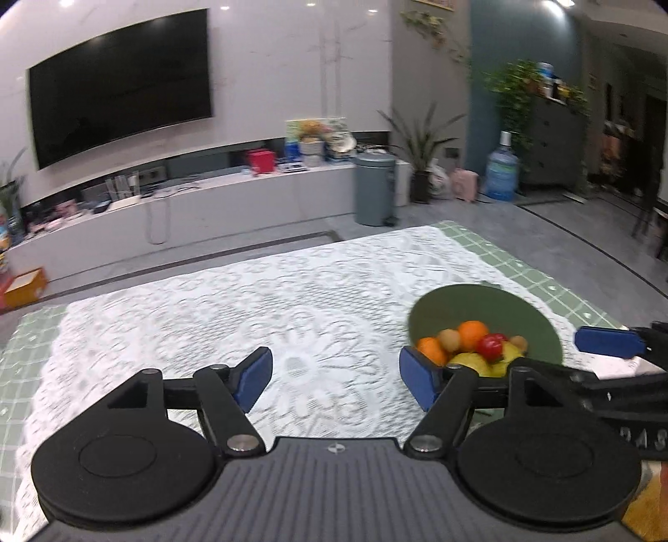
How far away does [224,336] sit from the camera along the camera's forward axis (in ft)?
1.460

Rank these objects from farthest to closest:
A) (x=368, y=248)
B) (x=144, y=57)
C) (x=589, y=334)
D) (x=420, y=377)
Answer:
(x=144, y=57) > (x=368, y=248) > (x=589, y=334) > (x=420, y=377)

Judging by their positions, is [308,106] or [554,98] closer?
[308,106]

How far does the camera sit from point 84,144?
124.6cm

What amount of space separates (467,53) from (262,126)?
175.7 centimetres

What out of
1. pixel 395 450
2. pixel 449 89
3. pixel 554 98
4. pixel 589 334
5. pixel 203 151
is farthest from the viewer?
pixel 554 98

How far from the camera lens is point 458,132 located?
87.01 inches

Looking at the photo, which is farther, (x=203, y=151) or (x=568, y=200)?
(x=568, y=200)

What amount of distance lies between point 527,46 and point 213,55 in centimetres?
277.5

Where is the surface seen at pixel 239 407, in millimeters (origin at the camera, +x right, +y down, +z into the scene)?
(-26, 35, 77)

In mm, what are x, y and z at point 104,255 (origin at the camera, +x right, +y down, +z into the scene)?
(-1368, -137, 1471)

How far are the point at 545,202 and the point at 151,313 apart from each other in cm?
301.2

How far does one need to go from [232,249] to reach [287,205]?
0.429 m

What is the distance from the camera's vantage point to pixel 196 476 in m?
0.047

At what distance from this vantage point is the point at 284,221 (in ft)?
6.022

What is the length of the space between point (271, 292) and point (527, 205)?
2.504 meters

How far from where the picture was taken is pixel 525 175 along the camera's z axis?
7.614 feet

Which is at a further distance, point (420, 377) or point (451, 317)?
point (451, 317)

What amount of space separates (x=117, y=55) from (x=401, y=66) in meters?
1.859

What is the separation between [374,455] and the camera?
5.8cm

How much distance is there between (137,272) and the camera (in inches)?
56.08

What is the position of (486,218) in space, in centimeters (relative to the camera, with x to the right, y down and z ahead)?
(104.4, -41.7, 194.9)

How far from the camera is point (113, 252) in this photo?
1.488 m
